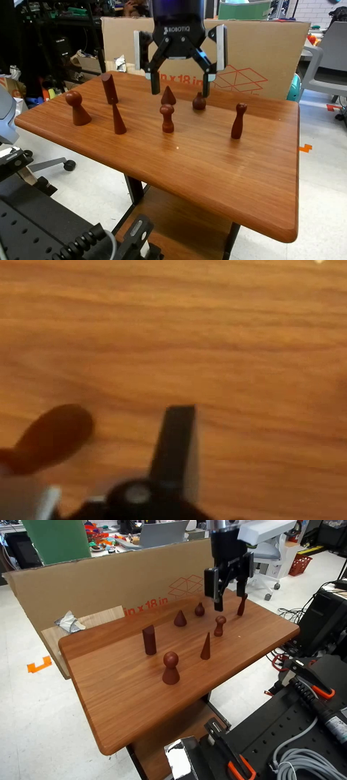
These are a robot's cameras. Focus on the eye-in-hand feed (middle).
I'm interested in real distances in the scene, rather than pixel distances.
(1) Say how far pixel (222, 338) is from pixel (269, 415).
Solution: 0.036 meters.
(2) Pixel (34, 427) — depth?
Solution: 0.243 meters.
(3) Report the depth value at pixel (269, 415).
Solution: 0.255 meters.
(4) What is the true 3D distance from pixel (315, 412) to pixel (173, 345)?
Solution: 0.062 meters.
